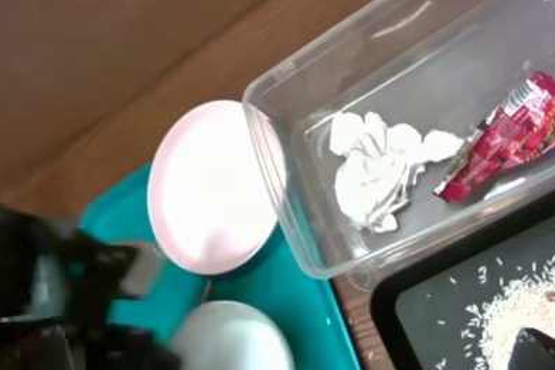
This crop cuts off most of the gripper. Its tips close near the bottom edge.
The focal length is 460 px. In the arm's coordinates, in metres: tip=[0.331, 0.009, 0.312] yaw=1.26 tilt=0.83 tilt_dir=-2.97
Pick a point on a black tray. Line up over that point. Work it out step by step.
Black tray: pixel (433, 314)
Going straight down, the gripper lands at: (467, 327)
Error right in the picture ≈ -0.025 m
Error up in the picture ≈ 0.010 m
Picture right, in the arm's axes = (cos(yaw), sin(yaw)) = (cos(1.26), sin(1.26)) = (0.306, 0.952)
Picture up, in the arm's axes = (-sin(yaw), cos(yaw)) = (-0.952, 0.306)
Move = error right × picture right + error up × picture up = -0.025 × (0.306, 0.952) + 0.010 × (-0.952, 0.306) = (-0.017, -0.021) m
New position = tip + move = (0.331, 0.009) + (-0.017, -0.021) = (0.314, -0.012) m
Length of the move = √((-0.017)² + (-0.021)²) = 0.027 m
Lined up to begin with (within 0.02 m)? 0.027 ≥ 0.02, so no
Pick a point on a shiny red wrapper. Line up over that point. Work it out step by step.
Shiny red wrapper: pixel (516, 132)
Going straight down, the gripper lands at: (467, 327)
Error right in the picture ≈ 0.053 m
Error up in the picture ≈ 0.152 m
Picture right, in the arm's axes = (cos(yaw), sin(yaw)) = (cos(1.26), sin(1.26)) = (0.306, 0.952)
Picture up, in the arm's axes = (-sin(yaw), cos(yaw)) = (-0.952, 0.306)
Move = error right × picture right + error up × picture up = 0.053 × (0.306, 0.952) + 0.152 × (-0.952, 0.306) = (-0.128, 0.097) m
New position = tip + move = (0.331, 0.009) + (-0.128, 0.097) = (0.203, 0.106) m
Length of the move = √((-0.128)² + 0.097²) = 0.161 m
Lined up to begin with (within 0.02 m)? 0.161 ≥ 0.02, so no
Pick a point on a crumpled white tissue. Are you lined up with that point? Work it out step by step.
Crumpled white tissue: pixel (384, 163)
Going straight down, the gripper lands at: (467, 327)
Error right in the picture ≈ -0.054 m
Error up in the picture ≈ 0.137 m
Picture right, in the arm's axes = (cos(yaw), sin(yaw)) = (cos(1.26), sin(1.26)) = (0.306, 0.952)
Picture up, in the arm's axes = (-sin(yaw), cos(yaw)) = (-0.952, 0.306)
Move = error right × picture right + error up × picture up = -0.054 × (0.306, 0.952) + 0.137 × (-0.952, 0.306) = (-0.147, -0.009) m
New position = tip + move = (0.331, 0.009) + (-0.147, -0.009) = (0.184, 0.000) m
Length of the move = √((-0.147)² + (-0.009)²) = 0.147 m
Lined up (within 0.02 m)? 0.147 ≥ 0.02, so no
